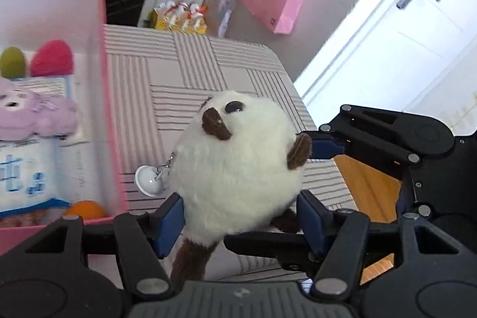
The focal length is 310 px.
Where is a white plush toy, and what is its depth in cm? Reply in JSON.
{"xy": [237, 171], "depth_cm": 14.4}
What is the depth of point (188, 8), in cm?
134.4
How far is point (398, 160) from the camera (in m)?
0.168
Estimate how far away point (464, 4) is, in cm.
96.3
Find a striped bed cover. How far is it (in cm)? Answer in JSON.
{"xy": [162, 75], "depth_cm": 43.3}
